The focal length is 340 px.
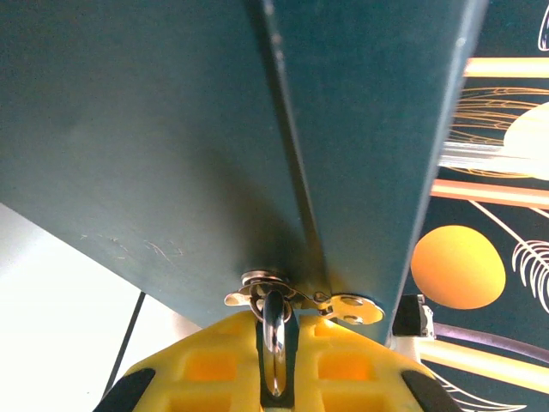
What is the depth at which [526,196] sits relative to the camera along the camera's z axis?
28.09 inches

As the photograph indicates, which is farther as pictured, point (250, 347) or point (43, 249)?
point (43, 249)

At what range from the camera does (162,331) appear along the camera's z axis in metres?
0.156

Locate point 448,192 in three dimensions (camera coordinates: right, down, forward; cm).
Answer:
(39.6, -3.4, 76.2)

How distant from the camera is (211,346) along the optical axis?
0.072m

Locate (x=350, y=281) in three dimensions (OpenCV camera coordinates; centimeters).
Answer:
(1.7, 1.7, 7.6)

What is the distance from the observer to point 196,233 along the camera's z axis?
0.238 feet

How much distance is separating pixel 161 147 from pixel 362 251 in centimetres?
4.0

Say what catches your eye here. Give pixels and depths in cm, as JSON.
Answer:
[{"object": "silvery hasp", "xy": [343, 307], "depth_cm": 8.6}]

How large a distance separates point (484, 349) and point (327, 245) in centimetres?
74.4

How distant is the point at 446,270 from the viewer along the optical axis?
70.7 centimetres

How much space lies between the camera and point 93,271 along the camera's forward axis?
0.116 metres

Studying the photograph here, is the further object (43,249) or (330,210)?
(43,249)

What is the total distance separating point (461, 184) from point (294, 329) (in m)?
0.804

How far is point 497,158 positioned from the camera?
0.743 meters

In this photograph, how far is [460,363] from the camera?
64.2 cm

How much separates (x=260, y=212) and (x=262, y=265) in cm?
2.1
